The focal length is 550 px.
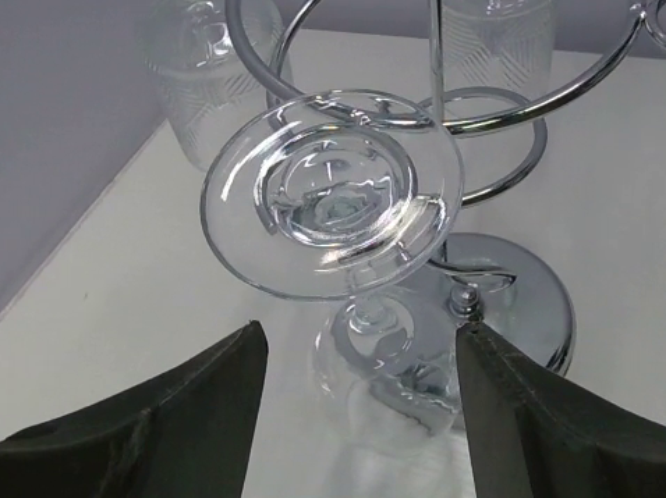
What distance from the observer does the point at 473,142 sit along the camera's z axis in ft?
1.603

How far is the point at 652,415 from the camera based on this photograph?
31.2cm

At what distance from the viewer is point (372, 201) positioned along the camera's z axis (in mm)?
148

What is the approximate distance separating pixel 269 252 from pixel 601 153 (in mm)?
406

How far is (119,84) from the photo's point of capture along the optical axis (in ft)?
1.749

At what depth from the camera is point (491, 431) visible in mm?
106

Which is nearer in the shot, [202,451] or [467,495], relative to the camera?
[202,451]

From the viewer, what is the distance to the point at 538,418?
3.22 inches

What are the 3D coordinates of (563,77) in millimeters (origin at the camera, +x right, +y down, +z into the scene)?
(228, -170, 526)

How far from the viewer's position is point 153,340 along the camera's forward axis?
41.3 centimetres

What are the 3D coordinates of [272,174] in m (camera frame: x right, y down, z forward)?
(-0.017, -0.021, 0.159)

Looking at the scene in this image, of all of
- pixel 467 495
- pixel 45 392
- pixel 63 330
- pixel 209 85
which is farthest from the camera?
pixel 63 330

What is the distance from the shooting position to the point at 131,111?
0.555 m

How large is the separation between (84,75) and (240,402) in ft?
1.502

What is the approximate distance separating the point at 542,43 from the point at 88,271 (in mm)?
386

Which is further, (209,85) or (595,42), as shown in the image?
(595,42)

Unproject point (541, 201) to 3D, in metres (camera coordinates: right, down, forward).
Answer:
(0.169, -0.039, 0.432)

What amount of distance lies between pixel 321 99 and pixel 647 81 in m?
0.467

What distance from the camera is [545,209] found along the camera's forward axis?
0.426 m

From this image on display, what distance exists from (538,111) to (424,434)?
0.229 metres

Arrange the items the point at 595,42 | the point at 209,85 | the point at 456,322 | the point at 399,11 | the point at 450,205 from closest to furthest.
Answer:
the point at 450,205, the point at 209,85, the point at 456,322, the point at 595,42, the point at 399,11

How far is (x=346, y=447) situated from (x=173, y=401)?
26.8 cm
